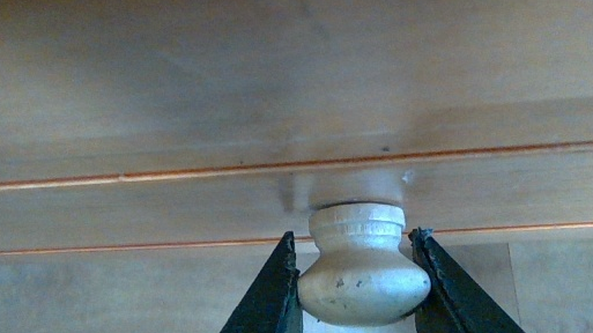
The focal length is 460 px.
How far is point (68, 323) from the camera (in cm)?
42.4
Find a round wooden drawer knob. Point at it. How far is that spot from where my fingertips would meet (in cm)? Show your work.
Where the fingertips would meet: at (343, 244), depth ≈ 10.0 cm
Round wooden drawer knob: at (363, 280), depth ≈ 7.6 cm
Ahead = object depth - fingertip depth = 7.6 - 10.0 = -2.4 cm
Right of the fingertips ≈ 0.1 cm
Down from the fingertips ≈ 0.1 cm
Distance = sqrt(ahead^2 + right^2 + down^2) = sqrt((-2.4)^2 + 0.1^2 + 0.1^2) = 2.4 cm
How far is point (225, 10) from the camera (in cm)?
4.1
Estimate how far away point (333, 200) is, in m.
0.09
